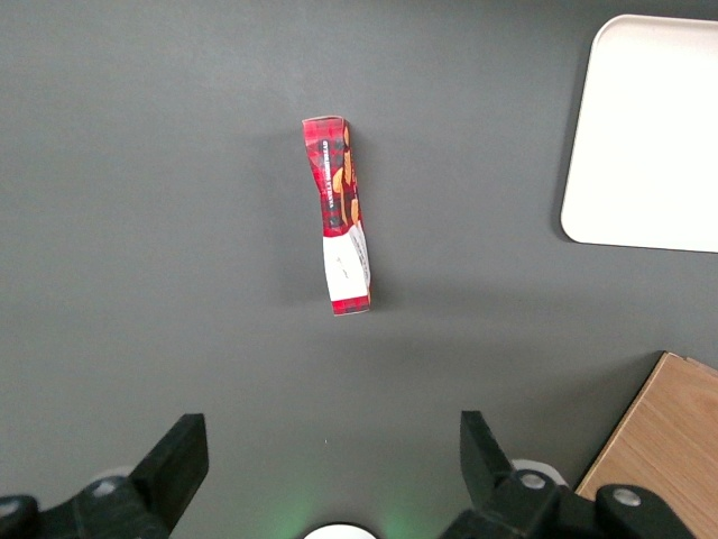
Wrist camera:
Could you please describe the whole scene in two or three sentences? A narrow red and white packet with a tartan pattern and pictures of what look like almonds or biscuits lies on a plain grey surface. A pale, round-cornered item is partly visible at the upper right, and a wood-grained item is at the lower right. Two dark gripper fingers reach in from the bottom edge, with a white rounded shape between them.
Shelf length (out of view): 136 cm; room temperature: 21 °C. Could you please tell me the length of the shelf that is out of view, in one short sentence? The shelf is 136 cm long.
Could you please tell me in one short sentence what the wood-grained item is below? The wood-grained item is below the pale, round-cornered item on the right side.
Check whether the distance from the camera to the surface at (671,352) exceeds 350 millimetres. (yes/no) Yes.
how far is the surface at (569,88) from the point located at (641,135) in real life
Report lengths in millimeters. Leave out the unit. 109
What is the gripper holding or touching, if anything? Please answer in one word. Nothing
